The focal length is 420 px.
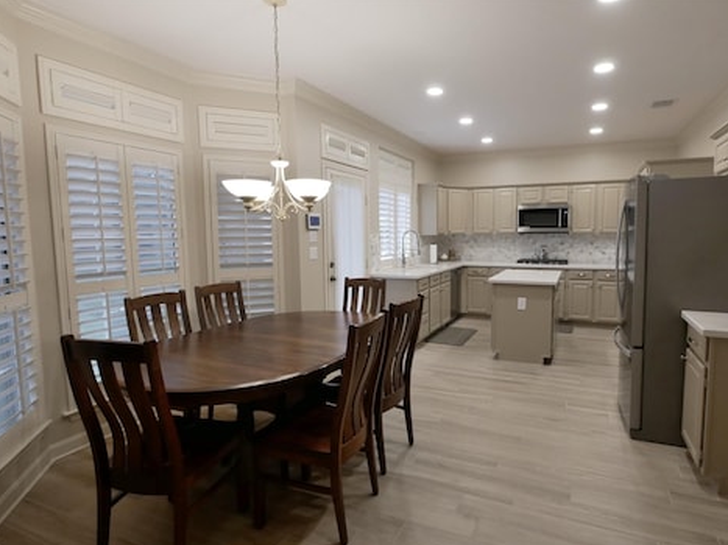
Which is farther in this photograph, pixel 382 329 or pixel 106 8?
pixel 106 8

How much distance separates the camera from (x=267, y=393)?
1942 mm

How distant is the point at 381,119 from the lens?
512cm

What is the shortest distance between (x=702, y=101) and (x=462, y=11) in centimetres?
326

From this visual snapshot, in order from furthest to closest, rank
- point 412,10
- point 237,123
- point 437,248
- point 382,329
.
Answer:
point 437,248, point 237,123, point 412,10, point 382,329

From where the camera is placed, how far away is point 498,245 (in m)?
7.21

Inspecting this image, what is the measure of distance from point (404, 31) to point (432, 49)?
1.12ft

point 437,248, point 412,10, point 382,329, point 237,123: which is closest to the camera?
point 382,329

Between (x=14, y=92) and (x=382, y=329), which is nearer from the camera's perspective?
(x=382, y=329)

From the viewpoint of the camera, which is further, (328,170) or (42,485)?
(328,170)

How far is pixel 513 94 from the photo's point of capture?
13.2 feet

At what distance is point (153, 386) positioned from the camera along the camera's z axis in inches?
68.1

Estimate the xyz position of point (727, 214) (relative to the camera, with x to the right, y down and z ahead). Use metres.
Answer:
(2.27, -0.37, 2.36)

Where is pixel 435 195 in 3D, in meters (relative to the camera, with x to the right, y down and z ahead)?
(1.19, -1.24, 6.70)

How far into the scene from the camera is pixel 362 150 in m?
5.01

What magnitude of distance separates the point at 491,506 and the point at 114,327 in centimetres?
282

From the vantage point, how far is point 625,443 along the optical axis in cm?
272

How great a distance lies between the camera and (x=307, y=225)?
163 inches

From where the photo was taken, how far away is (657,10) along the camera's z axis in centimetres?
238

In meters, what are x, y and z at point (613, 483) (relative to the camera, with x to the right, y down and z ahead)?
(1.46, 1.23, 2.29)

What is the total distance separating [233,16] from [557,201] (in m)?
5.28

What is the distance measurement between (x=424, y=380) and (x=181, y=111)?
10.5ft

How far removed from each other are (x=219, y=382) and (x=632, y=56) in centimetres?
362
